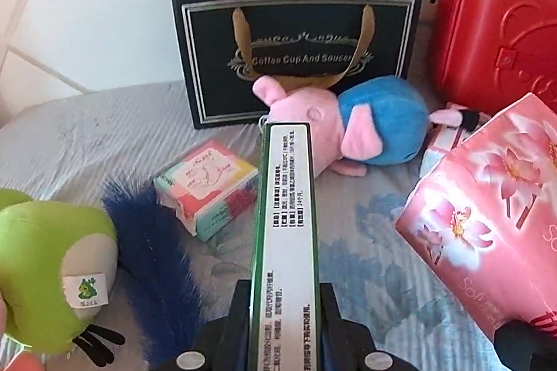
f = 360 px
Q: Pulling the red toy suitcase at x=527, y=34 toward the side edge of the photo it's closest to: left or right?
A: right
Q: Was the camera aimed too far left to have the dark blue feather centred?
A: no
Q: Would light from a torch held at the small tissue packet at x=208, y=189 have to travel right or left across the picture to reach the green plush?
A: left
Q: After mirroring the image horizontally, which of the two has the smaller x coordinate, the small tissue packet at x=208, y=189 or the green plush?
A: the small tissue packet
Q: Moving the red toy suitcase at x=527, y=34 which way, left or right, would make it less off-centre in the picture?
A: left
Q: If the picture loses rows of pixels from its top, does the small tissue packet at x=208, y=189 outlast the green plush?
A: no
